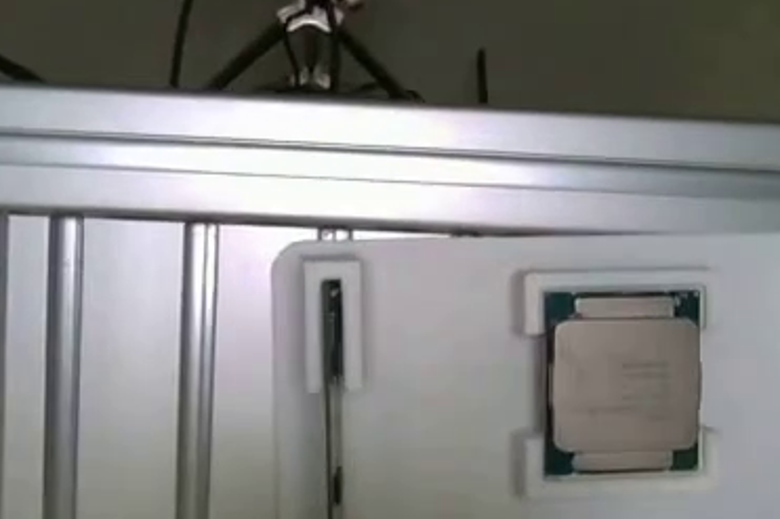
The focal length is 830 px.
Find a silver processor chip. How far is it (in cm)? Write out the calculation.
Location: (627, 372)
Endpoints: (625, 318), (625, 469)
Span in the image = 469 - 318 = 151 px
True span ~ 4.3 cm
Depth = focal length * true span / span in the image = 830 * 4.3 / 151 = 23.6 cm
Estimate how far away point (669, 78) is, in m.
1.120
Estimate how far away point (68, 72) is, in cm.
107.9
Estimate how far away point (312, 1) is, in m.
0.682
